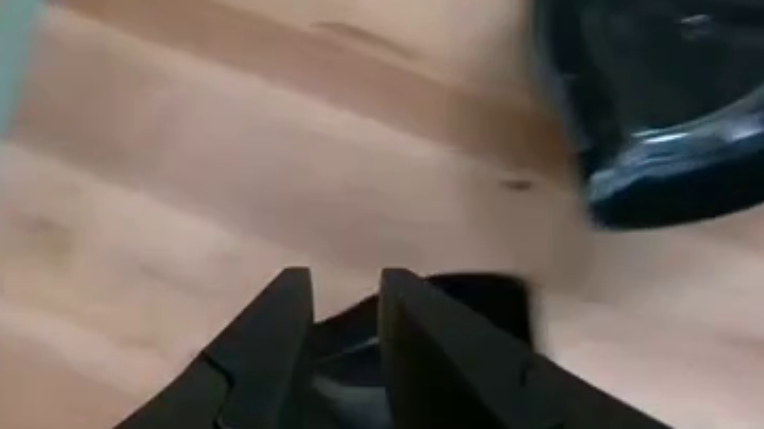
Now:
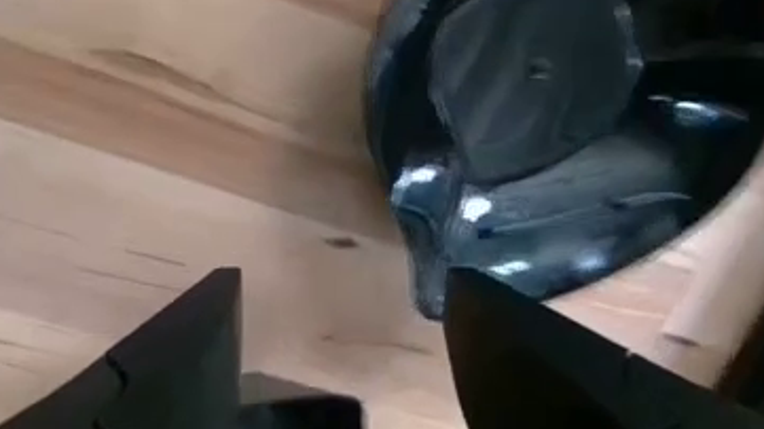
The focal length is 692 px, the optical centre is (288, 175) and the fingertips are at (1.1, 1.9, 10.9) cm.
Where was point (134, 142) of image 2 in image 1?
[345, 93]
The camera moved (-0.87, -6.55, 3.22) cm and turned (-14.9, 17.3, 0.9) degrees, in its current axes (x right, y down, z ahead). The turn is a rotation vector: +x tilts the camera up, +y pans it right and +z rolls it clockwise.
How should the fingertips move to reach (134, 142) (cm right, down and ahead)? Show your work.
Match in image 1: (345, 93)
Lens distortion: small
Without the rotation = (345, 93) rotated by (14.9, -17.3, -0.9) degrees = (126, -105)
Shift in y = -105 − 142 = -247 px
Pixels from centre = -105 − 175 = -280 px
Depth = (focal length × move down − pixels from centre × move ahead) ÷ shift = (692 × (-6.55) − (-280) × 3.22) ÷ (-247) = (-4532.6 − (-901.6)) ÷ (-247) = -3631 ÷ (-247) = 14.7 cm
Right of the camera = (x − centre x) × depth ÷ focal length = (134 − 288) × 14.7 ÷ 692 = -3.3 cm
Down from the camera = (y − centre y) × depth ÷ focal length = (142 − 175) × 14.7 ÷ 692 = -0.7 cm
From the fingertips = (right, down, depth) − fingertips = (-3.3, -0.7, 14.7) − (1.1, 1.9, 10.9) = (-4.4, -2.6, 3.8) cm
Between the fingers? no
